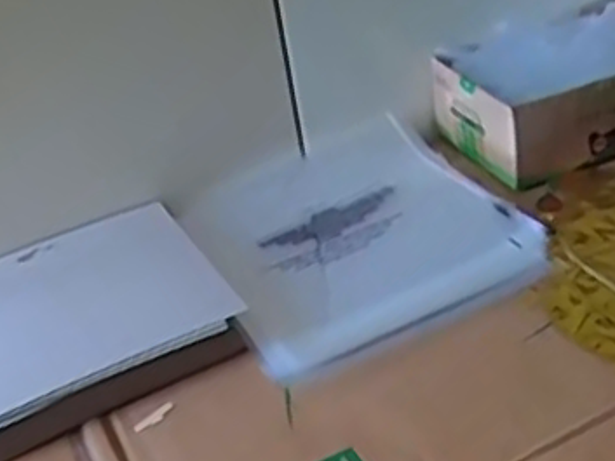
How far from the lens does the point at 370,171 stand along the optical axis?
2.668 ft

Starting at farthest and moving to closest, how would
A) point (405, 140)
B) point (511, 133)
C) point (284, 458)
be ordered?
point (405, 140) > point (511, 133) > point (284, 458)

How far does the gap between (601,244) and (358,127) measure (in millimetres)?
234

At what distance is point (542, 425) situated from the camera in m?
0.559

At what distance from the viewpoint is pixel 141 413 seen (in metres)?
0.622

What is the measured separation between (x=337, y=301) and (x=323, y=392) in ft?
0.269

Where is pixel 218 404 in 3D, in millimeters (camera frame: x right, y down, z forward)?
(-55, 108, 616)

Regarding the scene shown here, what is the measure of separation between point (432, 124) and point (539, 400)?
0.335 metres

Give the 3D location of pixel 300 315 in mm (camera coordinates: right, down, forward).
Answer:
(-5, 57, 659)

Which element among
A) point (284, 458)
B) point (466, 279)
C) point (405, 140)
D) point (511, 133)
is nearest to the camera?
point (284, 458)

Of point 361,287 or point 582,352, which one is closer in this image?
point 582,352

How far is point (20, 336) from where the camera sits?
26.02 inches

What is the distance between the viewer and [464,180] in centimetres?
77.6

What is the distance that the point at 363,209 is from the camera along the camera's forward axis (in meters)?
0.761

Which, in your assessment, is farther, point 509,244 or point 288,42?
point 288,42

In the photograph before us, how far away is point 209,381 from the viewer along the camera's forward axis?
633 millimetres

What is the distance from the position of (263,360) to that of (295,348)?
22mm

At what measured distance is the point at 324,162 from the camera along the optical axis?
2.701 ft

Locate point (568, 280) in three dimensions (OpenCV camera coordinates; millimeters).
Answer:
(176, 34, 662)

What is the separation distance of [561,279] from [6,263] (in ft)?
1.296

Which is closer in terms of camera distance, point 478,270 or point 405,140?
point 478,270

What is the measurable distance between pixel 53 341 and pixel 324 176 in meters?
0.273

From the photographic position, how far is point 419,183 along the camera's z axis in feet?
2.559
